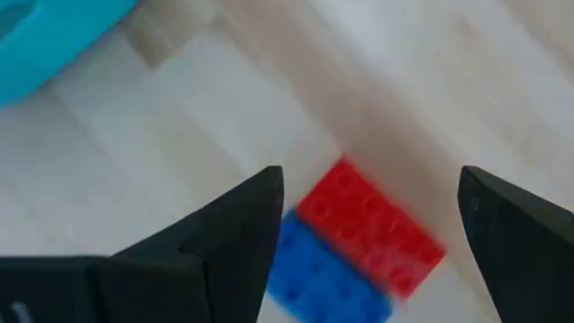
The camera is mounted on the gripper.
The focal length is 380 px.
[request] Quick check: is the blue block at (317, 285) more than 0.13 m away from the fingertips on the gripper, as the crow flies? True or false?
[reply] False
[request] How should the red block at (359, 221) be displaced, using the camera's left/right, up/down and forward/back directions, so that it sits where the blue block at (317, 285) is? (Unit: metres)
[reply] left 0.018, down 0.027, back 0.002
